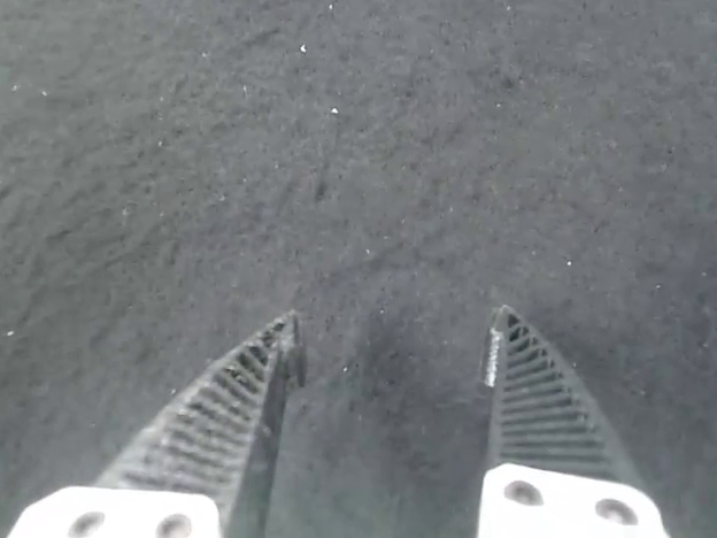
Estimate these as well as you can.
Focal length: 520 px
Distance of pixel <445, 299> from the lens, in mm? The depth is 154 millimeters.
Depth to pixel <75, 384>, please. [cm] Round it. Looks like 15 centimeters.
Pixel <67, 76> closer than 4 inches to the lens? No
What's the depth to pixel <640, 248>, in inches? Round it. The depth is 6 inches.
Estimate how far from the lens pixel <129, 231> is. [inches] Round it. Depth: 6 inches.
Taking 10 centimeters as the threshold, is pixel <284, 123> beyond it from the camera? Yes
